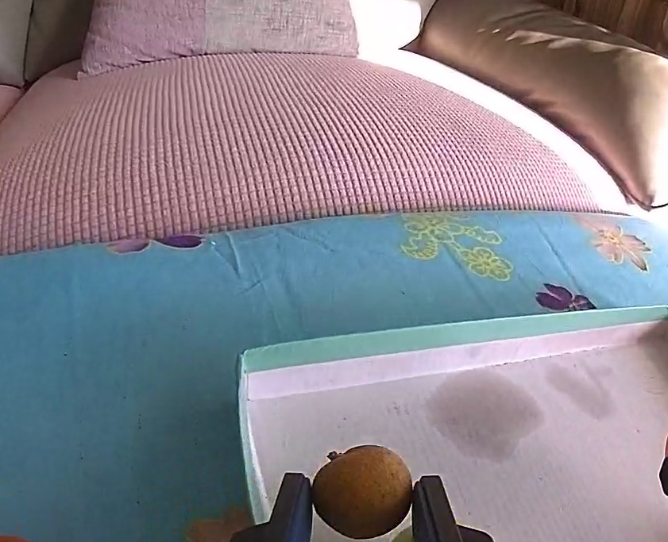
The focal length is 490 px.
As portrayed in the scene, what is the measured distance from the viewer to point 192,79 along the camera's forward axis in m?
0.503

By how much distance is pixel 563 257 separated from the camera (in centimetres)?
34.1

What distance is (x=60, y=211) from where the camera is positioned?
1.046ft

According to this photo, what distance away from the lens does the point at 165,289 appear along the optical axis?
10.02 inches

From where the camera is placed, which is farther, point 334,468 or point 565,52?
point 565,52

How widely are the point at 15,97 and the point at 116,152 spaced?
1.569 feet

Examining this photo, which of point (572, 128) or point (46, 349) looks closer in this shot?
point (46, 349)

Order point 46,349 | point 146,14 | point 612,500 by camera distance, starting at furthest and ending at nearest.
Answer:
1. point 146,14
2. point 46,349
3. point 612,500

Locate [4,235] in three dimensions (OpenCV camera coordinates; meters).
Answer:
(-0.243, -0.038, 0.303)

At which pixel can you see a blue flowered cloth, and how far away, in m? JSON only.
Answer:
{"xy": [30, 371], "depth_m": 0.200}

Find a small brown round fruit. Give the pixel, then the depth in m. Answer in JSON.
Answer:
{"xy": [363, 490], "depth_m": 0.106}

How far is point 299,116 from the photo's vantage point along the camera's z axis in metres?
0.447

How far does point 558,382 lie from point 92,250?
0.281 meters

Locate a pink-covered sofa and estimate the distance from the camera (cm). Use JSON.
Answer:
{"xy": [229, 141], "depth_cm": 39.6}

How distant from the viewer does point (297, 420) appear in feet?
0.658

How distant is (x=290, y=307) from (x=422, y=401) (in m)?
0.085

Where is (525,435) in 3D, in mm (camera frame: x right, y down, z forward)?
(91, 76, 209)

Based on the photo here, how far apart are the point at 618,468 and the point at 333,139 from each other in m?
0.338

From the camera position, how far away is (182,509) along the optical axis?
165mm

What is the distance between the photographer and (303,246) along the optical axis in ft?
0.979
